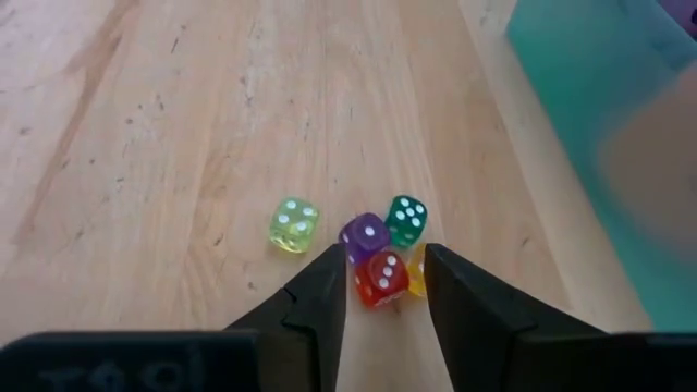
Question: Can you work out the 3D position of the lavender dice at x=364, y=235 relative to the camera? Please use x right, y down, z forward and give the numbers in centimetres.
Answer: 0.5, 1.2, 11.7

